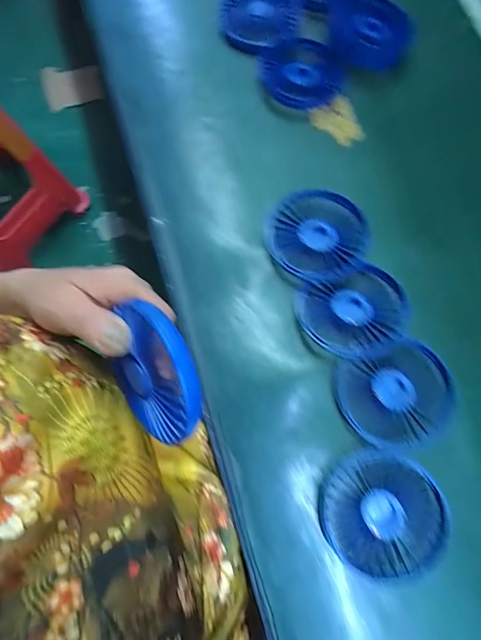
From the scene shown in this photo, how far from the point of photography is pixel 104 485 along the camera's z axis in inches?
7.12

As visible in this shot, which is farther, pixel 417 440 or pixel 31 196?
pixel 31 196

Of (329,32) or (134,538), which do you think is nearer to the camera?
(134,538)

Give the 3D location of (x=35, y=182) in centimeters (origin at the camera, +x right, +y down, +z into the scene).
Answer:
(-49.6, -33.2, 81.6)

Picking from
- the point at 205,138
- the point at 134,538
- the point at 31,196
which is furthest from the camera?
the point at 31,196

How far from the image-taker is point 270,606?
24.5 centimetres

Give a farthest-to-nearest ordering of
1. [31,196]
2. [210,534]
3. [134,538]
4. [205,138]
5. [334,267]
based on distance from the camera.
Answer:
[31,196] → [205,138] → [334,267] → [210,534] → [134,538]

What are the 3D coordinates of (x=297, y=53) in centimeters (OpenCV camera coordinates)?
(5.9, -27.8, 35.1)

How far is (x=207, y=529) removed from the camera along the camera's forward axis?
0.257m

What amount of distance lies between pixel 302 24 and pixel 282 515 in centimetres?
47.4

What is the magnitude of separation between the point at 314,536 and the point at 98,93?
141.5cm

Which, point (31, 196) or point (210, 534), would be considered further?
point (31, 196)

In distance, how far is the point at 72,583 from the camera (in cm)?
14.2

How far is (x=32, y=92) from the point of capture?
1163mm

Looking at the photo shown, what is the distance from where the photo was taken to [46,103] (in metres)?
1.193

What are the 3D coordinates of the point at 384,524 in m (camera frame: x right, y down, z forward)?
(0.107, 0.151, 0.249)

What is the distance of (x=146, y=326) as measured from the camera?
0.186 meters

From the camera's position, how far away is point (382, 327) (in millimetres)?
278

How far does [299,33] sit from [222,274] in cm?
27.5

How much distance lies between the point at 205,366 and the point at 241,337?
0.129 ft

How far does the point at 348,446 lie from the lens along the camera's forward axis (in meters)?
0.267

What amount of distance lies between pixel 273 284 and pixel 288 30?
279 millimetres

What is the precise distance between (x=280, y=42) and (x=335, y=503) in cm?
44.7
